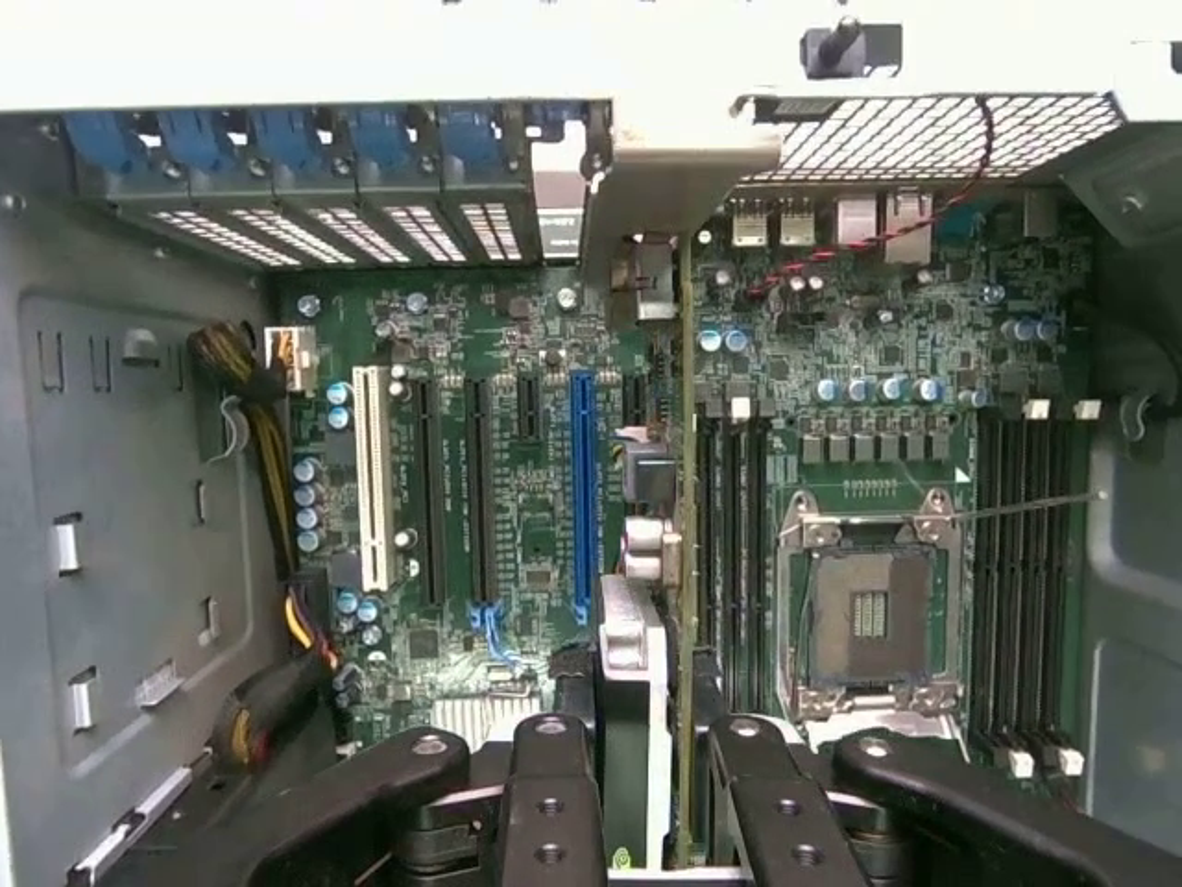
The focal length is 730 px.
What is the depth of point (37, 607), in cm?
15.9
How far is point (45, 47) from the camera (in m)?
0.131
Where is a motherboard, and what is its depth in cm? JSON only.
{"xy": [868, 379], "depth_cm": 29.1}
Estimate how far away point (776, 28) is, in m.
0.134
